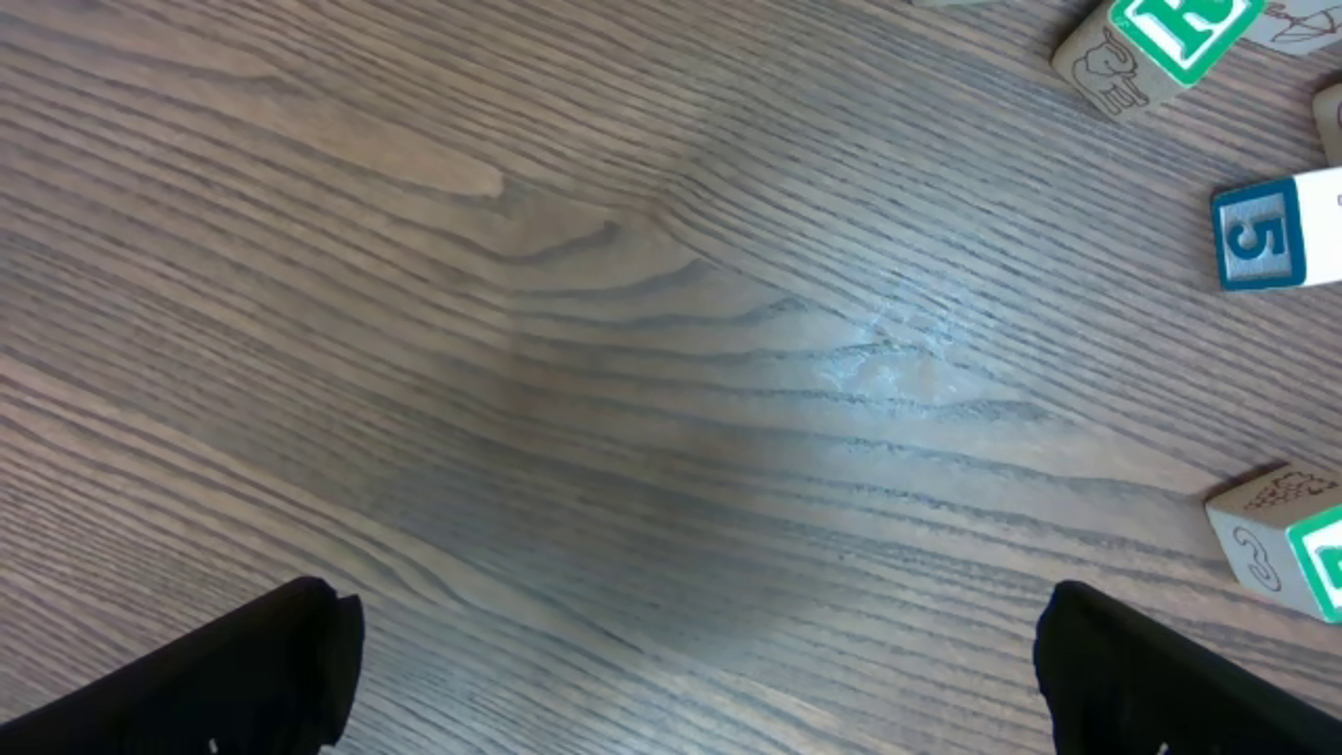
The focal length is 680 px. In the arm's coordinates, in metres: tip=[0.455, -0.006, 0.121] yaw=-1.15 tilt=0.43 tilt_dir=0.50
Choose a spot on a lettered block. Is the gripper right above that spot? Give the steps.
Lettered block: pixel (1273, 219)
Going straight down, the gripper lands at: (684, 473)
Offset right in the picture ≈ 0.161 m
Offset up in the picture ≈ 0.077 m
Picture right, in the arm's axes = (cos(yaw), sin(yaw)) = (cos(-1.15), sin(-1.15)) = (0.408, -0.913)
Picture up, in the arm's axes = (-sin(yaw), cos(yaw)) = (0.913, 0.408)
Move = offset right × picture right + offset up × picture up = 0.161 × (0.408, -0.913) + 0.077 × (0.913, 0.408) = (0.136, -0.116) m
Goal = tip + move = (0.455, -0.006) + (0.136, -0.116) = (0.591, -0.122) m
Length of the move = √(0.136² + (-0.116)²) = 0.179 m
Lined up (within 0.02 m)? 0.179 ≥ 0.02, so no
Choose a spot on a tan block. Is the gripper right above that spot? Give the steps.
Tan block: pixel (1101, 63)
Going straight down, the gripper lands at: (684, 473)
Offset right in the picture ≈ 0.118 m
Offset up in the picture ≈ 0.122 m
Picture right, in the arm's axes = (cos(yaw), sin(yaw)) = (cos(-1.15), sin(-1.15)) = (0.408, -0.913)
Picture up, in the arm's axes = (-sin(yaw), cos(yaw)) = (0.913, 0.408)
Move = offset right × picture right + offset up × picture up = 0.118 × (0.408, -0.913) + 0.122 × (0.913, 0.408) = (0.160, -0.058) m
Goal = tip + move = (0.455, -0.006) + (0.160, -0.058) = (0.615, -0.064) m
Length of the move = √(0.160² + (-0.058)²) = 0.170 m
Lined up (within 0.02 m)? 0.170 ≥ 0.02, so no
